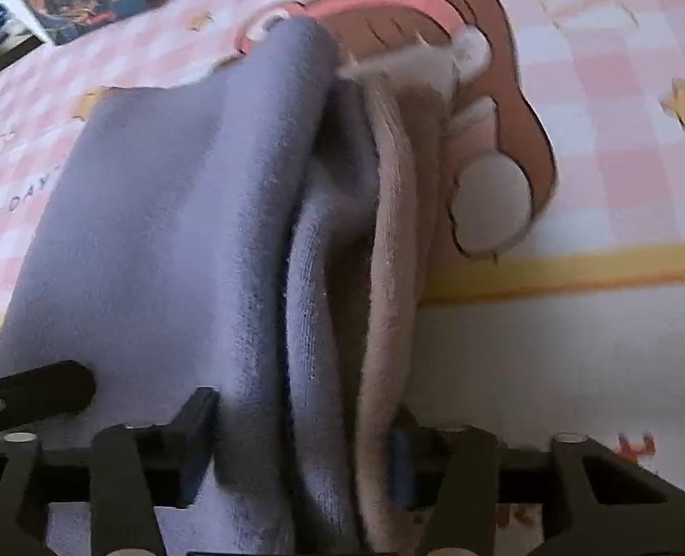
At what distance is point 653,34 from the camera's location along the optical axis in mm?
200

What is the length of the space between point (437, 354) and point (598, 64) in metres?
0.144

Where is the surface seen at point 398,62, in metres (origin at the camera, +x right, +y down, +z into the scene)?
(0.029, -0.106, 0.256)

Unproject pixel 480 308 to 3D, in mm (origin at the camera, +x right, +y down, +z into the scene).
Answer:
(48, 10, 186)

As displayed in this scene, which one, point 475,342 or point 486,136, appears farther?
point 486,136

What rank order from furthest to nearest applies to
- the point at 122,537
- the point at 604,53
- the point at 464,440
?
the point at 604,53
the point at 464,440
the point at 122,537

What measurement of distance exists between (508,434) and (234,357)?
0.090 m

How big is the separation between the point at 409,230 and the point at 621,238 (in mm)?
86

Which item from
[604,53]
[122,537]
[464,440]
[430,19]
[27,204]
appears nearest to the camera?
[122,537]

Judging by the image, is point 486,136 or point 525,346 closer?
point 525,346

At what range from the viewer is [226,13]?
35.3 centimetres

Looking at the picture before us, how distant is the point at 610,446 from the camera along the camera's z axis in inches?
5.80

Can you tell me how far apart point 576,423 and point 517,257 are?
0.204 feet

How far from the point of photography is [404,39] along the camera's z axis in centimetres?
26.2

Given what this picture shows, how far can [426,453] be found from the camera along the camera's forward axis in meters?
0.094

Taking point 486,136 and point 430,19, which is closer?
point 486,136

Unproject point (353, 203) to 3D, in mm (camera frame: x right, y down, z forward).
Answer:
(3, -21, 150)

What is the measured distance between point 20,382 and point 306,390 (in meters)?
0.105

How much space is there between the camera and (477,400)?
0.172 metres

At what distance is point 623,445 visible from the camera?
0.146 meters

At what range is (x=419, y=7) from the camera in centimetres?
26.9

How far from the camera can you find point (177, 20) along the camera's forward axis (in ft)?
1.254

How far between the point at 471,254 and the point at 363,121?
0.064 meters
